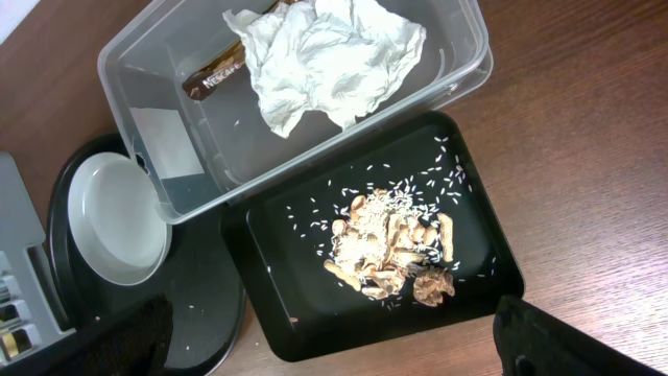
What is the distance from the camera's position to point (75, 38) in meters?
0.487

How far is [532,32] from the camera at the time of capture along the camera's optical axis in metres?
0.292

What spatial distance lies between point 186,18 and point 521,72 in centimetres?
31.8

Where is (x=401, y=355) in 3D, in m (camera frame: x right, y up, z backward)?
(0.077, -0.184, -0.368)

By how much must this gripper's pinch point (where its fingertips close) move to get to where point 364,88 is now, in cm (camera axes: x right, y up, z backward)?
(3.2, 12.7, -22.2)

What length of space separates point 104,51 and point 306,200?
0.247 m

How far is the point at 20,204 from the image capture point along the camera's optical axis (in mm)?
545

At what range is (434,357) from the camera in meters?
0.356

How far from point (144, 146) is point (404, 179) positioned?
26.0 cm

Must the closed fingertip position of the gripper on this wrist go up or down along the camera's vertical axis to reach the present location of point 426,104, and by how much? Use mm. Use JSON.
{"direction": "up", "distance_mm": 108}

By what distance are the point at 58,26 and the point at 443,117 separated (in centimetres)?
56.5

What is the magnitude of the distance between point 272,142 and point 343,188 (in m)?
0.097

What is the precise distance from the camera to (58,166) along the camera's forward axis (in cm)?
52.8

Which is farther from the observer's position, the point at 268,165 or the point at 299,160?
the point at 268,165

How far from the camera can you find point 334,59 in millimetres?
311

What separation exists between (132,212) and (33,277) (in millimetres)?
213

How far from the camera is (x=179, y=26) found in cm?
33.7

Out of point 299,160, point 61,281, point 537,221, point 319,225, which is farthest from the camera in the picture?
point 61,281

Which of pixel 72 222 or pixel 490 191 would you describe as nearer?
pixel 490 191

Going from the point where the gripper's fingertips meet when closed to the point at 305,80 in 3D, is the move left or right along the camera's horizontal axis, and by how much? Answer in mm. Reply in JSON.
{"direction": "left", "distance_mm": 25}

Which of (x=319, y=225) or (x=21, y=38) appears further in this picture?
(x=21, y=38)

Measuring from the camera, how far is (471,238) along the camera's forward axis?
0.326 metres

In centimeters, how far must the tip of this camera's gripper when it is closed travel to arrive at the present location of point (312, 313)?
32.6

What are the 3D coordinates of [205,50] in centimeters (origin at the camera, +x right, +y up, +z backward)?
(-14.7, 15.9, -39.3)

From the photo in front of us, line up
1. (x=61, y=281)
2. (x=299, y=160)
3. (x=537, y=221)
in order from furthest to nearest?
(x=61, y=281), (x=537, y=221), (x=299, y=160)

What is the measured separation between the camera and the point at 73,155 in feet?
1.577

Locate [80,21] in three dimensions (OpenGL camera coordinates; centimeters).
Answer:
(-35.8, 23.7, -48.0)
